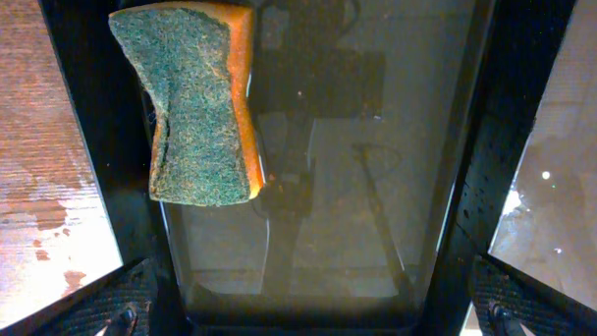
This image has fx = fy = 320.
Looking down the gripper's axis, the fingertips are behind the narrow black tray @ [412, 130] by 3.7 in.
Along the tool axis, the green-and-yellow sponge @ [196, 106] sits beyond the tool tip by 2.2 in.
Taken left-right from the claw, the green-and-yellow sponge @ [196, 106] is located 1.9 in to the left.
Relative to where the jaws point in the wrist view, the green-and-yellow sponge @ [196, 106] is 1.4 in up.
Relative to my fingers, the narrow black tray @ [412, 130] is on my right.
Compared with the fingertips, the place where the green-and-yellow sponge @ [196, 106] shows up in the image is higher.
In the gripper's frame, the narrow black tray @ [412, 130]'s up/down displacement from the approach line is 0.4 in up.
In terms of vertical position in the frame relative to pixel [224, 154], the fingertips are further down.
